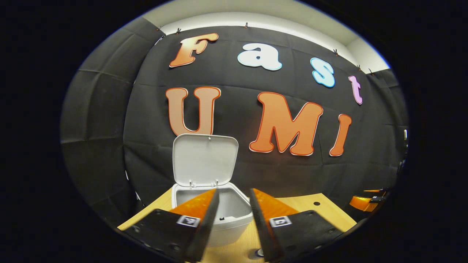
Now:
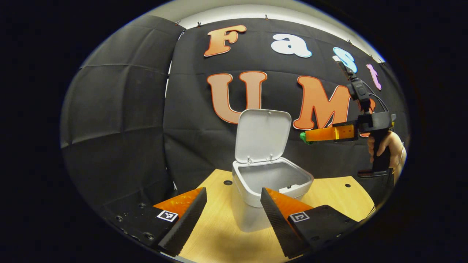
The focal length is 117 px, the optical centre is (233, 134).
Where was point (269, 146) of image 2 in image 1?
[214, 171]
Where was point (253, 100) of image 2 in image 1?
[206, 119]
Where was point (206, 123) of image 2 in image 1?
[162, 139]
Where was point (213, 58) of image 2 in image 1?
[176, 69]
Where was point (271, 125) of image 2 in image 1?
[213, 150]
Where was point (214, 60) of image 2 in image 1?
[177, 71]
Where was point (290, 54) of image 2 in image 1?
[256, 66]
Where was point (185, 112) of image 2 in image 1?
[143, 125]
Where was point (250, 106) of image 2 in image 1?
[202, 125]
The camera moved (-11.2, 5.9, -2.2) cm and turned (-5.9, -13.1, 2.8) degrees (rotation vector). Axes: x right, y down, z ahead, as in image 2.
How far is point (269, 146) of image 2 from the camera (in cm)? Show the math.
In image 1: (214, 171)
Lens distortion: too large to triangulate
Depth by eye ≈ 43.5 cm
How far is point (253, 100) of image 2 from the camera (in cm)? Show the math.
In image 1: (206, 119)
Lens distortion: too large to triangulate
Depth by eye ≈ 56.8 cm
